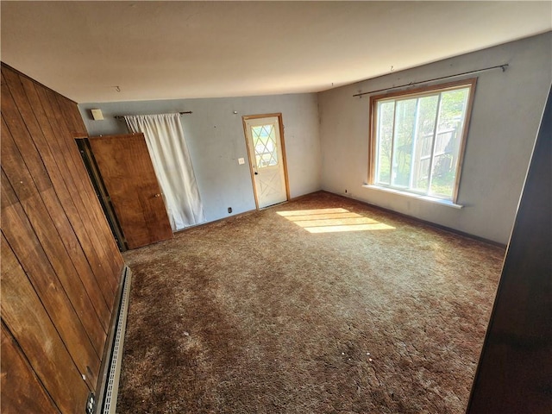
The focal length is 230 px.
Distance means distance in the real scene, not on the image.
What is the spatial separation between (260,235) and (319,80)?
8.38ft

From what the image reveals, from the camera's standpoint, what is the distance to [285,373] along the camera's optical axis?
1632 millimetres

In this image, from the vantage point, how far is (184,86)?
8.96 feet

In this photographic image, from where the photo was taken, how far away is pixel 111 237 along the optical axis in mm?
2688

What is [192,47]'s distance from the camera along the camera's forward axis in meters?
1.45

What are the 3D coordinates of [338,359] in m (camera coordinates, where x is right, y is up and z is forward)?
(0.47, -1.14, 1.69)

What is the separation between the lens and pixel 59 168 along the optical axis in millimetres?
1812

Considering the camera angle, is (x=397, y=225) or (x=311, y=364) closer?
(x=311, y=364)

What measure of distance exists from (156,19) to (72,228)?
159 cm

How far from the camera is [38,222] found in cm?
130

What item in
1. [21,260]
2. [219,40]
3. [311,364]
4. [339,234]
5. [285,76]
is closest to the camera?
[21,260]

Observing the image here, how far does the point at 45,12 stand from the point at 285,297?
2476 millimetres

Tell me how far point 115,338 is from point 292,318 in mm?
1538

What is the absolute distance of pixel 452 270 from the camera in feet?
8.18

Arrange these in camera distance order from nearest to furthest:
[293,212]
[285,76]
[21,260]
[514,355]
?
[514,355], [21,260], [285,76], [293,212]

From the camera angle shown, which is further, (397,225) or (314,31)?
(397,225)

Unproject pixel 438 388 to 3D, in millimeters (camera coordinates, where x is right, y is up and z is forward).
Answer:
(1051, -1174, 1457)

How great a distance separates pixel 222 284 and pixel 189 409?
1267 mm

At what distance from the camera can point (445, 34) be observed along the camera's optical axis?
179 cm

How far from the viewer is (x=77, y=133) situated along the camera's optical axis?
2.74 metres

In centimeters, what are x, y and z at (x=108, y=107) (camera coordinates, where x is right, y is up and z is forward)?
(-250, 149, 336)

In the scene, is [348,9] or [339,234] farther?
[339,234]

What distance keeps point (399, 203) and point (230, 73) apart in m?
3.29
